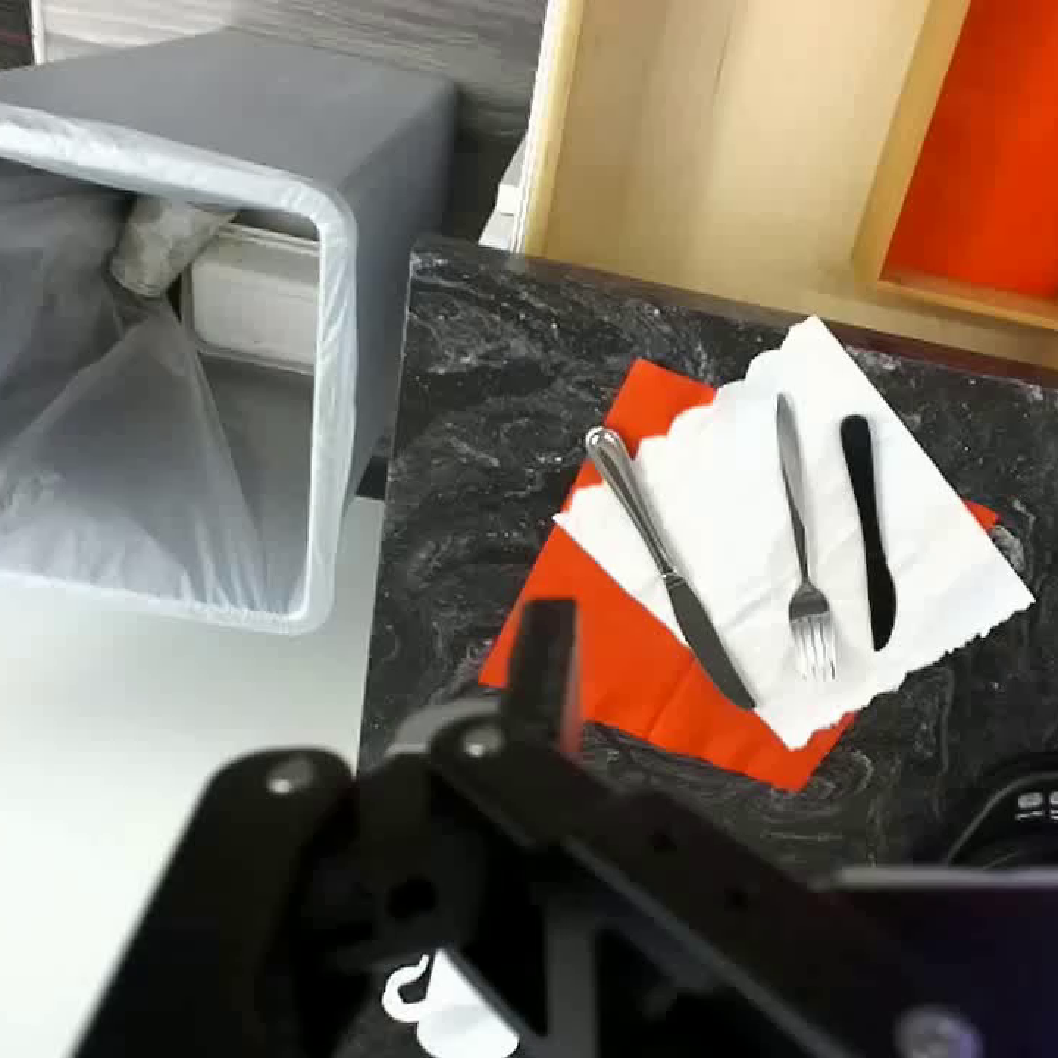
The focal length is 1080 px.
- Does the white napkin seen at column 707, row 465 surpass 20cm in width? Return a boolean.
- false
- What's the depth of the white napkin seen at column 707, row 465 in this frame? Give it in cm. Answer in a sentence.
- The range from the camera to the white napkin seen at column 707, row 465 is 63.3cm.
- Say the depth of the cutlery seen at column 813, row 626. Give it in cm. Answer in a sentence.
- The cutlery seen at column 813, row 626 is at a depth of 69.4cm.
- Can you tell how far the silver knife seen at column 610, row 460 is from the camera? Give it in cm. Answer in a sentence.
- In camera coordinates, the silver knife seen at column 610, row 460 has a depth of 62.8cm.
